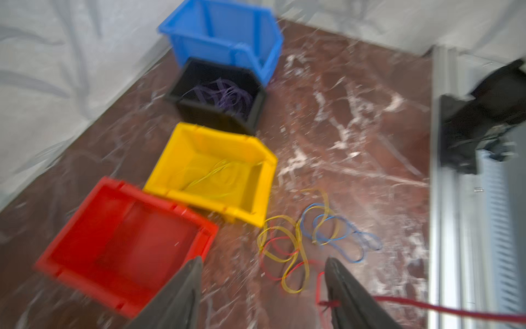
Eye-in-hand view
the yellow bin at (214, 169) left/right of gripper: left
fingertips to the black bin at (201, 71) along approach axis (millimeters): 390
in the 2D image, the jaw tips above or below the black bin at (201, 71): below
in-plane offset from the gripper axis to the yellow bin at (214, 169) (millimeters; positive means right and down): -95, 89
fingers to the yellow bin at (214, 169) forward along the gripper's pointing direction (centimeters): 26
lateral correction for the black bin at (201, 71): left
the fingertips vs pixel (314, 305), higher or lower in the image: higher
